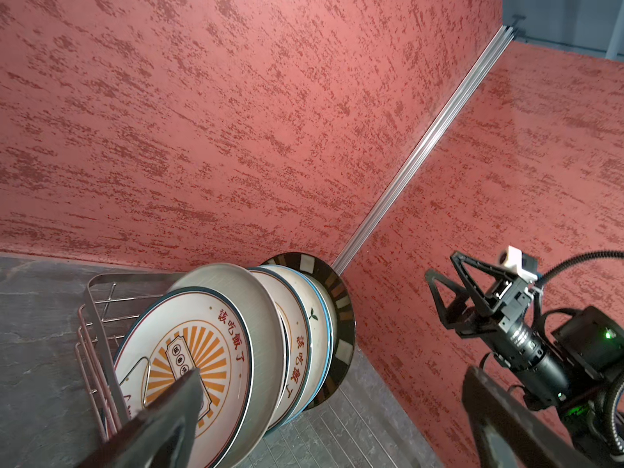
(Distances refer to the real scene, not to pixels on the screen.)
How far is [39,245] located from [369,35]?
2.169 ft

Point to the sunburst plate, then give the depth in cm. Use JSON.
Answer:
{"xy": [203, 344], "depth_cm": 30.6}

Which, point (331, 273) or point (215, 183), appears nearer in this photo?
point (331, 273)

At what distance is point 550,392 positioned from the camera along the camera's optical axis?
297 millimetres

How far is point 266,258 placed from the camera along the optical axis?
73.1 centimetres

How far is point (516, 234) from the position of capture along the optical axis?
0.632 m

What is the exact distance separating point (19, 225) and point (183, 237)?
21.8cm

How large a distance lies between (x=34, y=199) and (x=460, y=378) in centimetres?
90.2

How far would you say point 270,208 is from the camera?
63.1cm

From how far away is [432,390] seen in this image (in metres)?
0.689

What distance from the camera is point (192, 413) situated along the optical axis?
93 millimetres

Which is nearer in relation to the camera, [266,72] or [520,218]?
[266,72]

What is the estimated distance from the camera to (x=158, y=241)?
536mm

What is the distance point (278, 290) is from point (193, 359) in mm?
120

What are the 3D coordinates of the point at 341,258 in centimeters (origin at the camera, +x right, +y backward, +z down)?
(10.6, -93.3, 8.2)

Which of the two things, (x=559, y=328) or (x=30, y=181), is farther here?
(x=30, y=181)

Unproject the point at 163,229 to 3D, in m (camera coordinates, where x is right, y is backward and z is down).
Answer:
(-0.280, -0.526, -0.008)

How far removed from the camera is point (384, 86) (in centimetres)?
60.4
